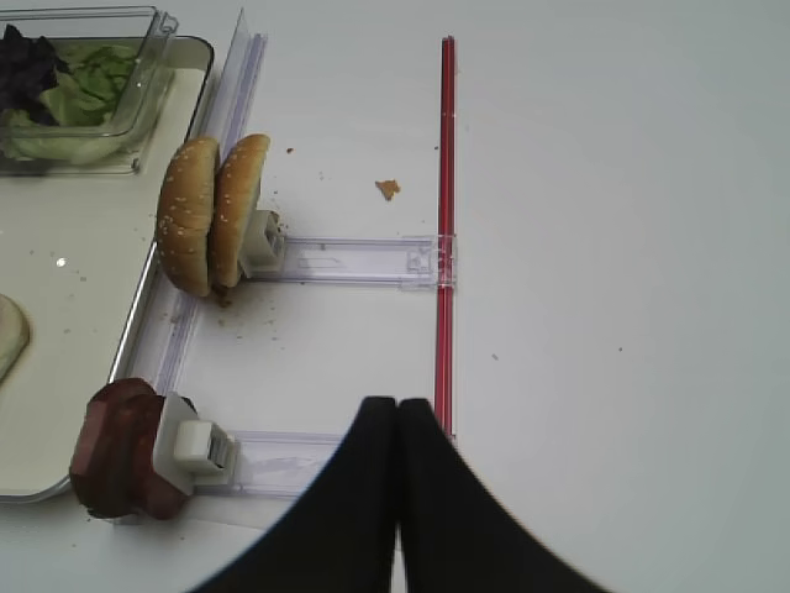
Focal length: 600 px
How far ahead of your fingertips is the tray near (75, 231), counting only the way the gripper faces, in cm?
29 cm
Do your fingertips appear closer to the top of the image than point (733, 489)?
yes
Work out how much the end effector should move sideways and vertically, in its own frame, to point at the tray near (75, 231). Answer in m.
0.22 m left, then 0.05 m down
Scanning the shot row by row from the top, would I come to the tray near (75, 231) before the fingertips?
yes
